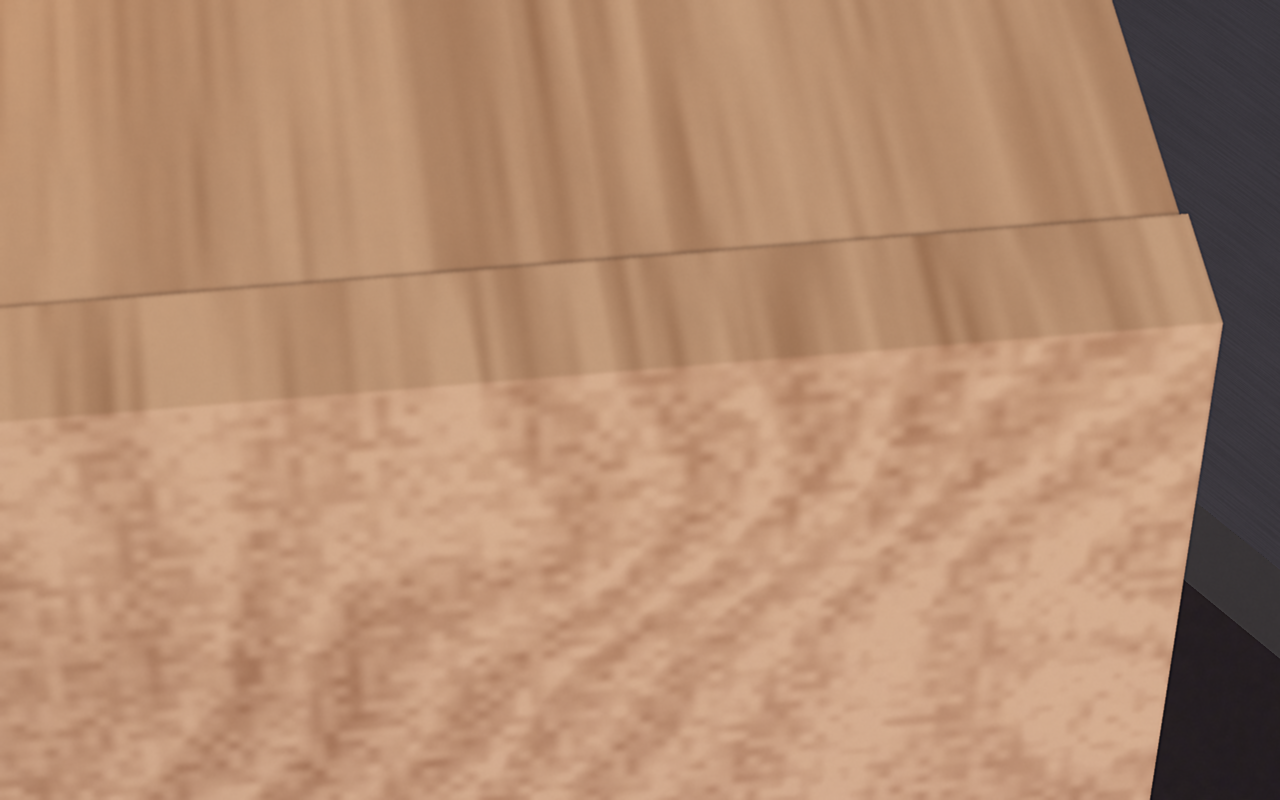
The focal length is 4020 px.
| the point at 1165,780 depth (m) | 0.998 |
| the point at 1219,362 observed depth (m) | 2.160 |
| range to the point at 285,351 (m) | 0.294 |
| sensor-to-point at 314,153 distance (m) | 0.310 |
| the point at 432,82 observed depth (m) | 0.316 |
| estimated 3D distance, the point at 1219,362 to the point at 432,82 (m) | 1.872 |
